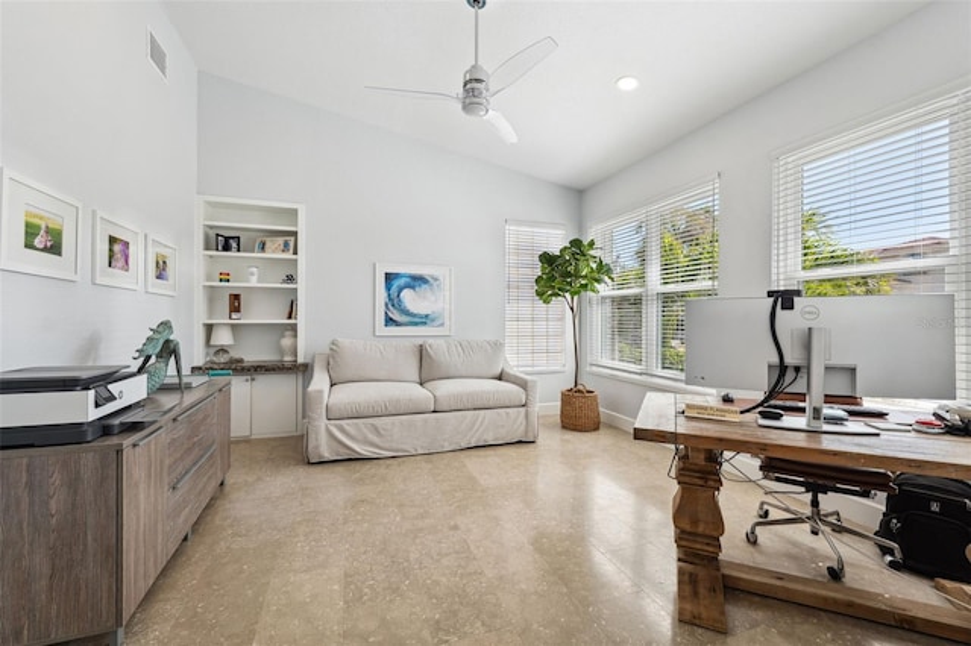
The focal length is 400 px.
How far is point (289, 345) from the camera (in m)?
4.168
